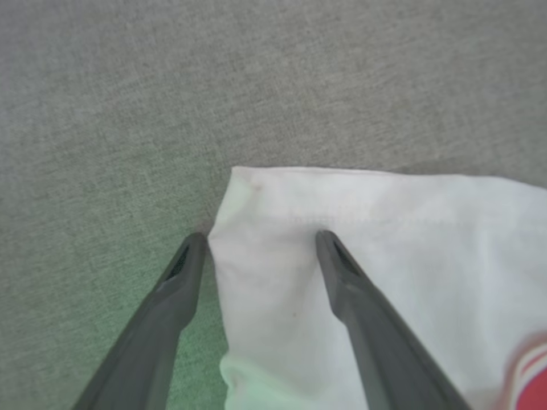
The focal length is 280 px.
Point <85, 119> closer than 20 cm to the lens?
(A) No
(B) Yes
(B) Yes
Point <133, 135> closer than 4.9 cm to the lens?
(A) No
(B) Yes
(A) No
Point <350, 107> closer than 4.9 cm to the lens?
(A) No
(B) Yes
(A) No
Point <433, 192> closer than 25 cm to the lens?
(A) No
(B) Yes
(B) Yes
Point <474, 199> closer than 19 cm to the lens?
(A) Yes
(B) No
(A) Yes
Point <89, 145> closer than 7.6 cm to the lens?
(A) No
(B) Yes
(A) No
